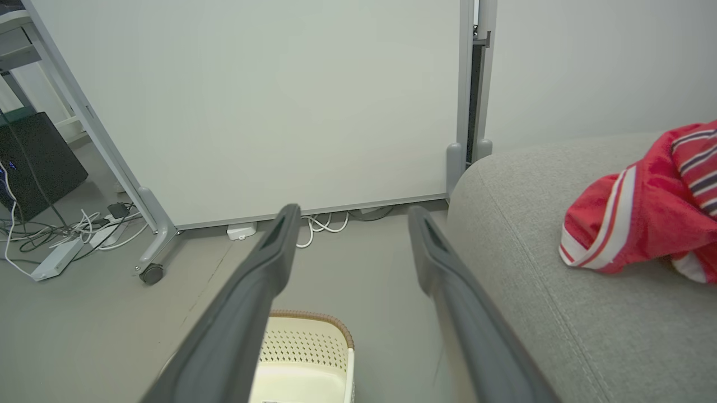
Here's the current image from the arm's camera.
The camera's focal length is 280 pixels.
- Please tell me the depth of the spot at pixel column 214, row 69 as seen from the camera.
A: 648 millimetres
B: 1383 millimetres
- A: 648 millimetres
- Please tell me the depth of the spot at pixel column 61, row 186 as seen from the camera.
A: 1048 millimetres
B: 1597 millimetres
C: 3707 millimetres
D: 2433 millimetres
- B: 1597 millimetres
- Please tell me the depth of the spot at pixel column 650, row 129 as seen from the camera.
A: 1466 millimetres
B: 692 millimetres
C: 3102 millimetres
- B: 692 millimetres
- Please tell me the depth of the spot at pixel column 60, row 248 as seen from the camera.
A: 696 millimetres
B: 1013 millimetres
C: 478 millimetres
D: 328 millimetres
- B: 1013 millimetres
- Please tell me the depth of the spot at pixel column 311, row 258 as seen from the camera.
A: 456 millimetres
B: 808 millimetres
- B: 808 millimetres
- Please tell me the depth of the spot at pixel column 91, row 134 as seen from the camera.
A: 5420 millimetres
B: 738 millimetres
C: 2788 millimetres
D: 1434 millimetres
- B: 738 millimetres
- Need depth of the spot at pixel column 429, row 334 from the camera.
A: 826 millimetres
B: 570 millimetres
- B: 570 millimetres
